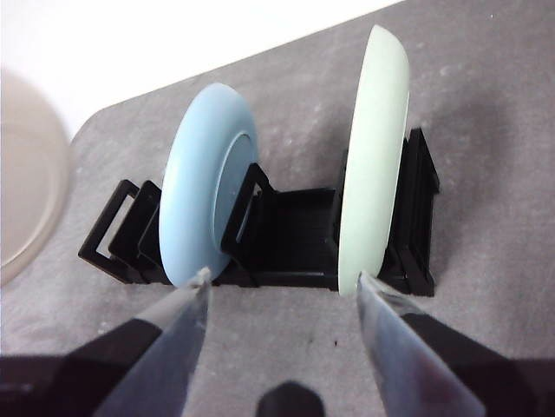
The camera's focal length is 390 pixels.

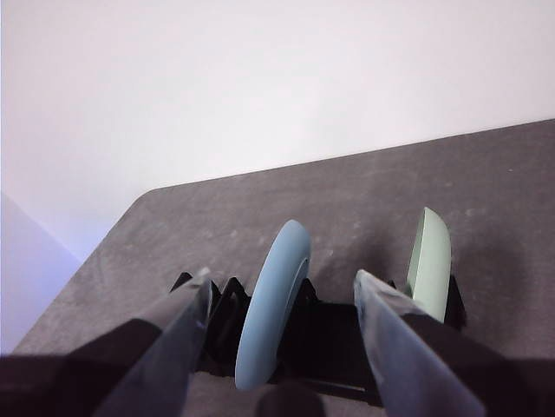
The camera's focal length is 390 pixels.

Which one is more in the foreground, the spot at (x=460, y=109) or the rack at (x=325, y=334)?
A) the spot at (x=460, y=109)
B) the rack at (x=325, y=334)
B
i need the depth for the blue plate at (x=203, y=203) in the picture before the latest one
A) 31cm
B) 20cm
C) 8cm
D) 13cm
A
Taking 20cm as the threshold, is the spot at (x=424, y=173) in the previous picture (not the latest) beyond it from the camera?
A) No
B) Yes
B
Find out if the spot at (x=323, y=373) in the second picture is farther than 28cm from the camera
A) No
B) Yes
B
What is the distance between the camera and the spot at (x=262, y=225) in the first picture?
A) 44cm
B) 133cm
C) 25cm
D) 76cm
A
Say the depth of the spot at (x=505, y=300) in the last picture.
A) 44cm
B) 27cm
A
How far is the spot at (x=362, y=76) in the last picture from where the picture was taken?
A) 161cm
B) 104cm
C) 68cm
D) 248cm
C
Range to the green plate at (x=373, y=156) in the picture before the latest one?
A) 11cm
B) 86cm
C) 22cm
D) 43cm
C
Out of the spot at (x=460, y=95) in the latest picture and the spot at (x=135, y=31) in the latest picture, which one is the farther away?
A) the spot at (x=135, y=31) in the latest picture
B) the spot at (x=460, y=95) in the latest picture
A
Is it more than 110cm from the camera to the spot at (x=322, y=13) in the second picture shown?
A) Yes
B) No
B
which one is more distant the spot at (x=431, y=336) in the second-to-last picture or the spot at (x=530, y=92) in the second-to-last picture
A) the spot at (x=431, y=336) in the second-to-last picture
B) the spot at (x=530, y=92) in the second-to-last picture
B
